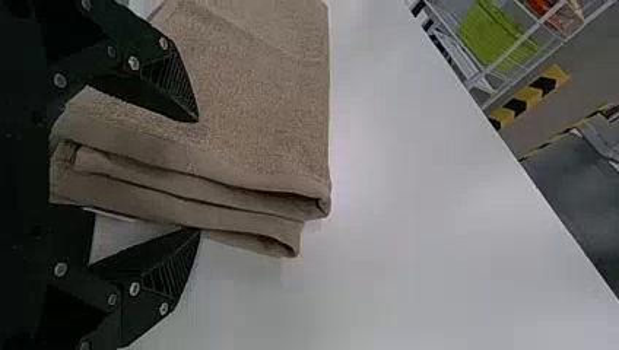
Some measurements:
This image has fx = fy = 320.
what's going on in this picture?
a black gripper is at the edge of a folded tan towel lying on a white table, with a rack and some yellow and black striped tape in the background.
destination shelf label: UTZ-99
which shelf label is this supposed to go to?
it should go to the shelf labelled UTZ-99.
Range to the spot at (571, 290)?
0.372 m
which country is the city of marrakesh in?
marrakesh is in morocco.
Distance, the point seen at (256, 110) to the spot at (517, 333)?
0.303 m
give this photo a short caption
robot gripper reaching for folded cloth
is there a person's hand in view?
no, there isn't
What's the distance from my viewpoint to the point seen at (256, 110)?
0.260 m
